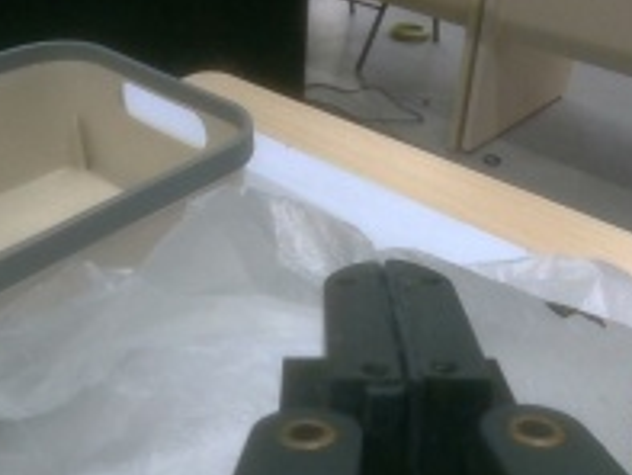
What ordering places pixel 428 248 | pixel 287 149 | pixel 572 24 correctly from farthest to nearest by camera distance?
1. pixel 572 24
2. pixel 287 149
3. pixel 428 248

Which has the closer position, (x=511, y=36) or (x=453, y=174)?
(x=453, y=174)

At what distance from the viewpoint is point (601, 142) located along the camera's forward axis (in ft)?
6.691

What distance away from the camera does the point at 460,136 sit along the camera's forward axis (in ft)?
6.324

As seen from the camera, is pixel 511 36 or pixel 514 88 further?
pixel 514 88

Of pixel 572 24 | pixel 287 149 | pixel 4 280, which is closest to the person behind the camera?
pixel 4 280

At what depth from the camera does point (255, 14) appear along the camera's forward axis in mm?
1544

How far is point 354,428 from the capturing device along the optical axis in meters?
0.071

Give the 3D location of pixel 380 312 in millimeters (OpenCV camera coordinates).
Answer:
(9, 11, 97)

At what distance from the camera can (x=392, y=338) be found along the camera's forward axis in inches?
3.55

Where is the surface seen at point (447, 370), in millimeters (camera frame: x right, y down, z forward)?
(15, 16, 81)

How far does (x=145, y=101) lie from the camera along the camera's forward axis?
45.8 cm

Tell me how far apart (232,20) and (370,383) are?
151.6cm

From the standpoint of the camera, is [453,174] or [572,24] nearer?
[453,174]

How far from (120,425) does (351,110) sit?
6.195 feet

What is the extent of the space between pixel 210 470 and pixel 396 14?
2621mm

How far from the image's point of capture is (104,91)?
0.455 metres

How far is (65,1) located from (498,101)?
3.885ft

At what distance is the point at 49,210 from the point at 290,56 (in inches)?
51.11

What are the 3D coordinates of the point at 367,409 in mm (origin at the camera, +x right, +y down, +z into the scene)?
(6, 20, 79)

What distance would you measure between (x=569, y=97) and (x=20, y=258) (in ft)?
7.394

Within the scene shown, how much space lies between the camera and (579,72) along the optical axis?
244.2 centimetres

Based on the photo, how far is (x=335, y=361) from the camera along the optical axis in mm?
85
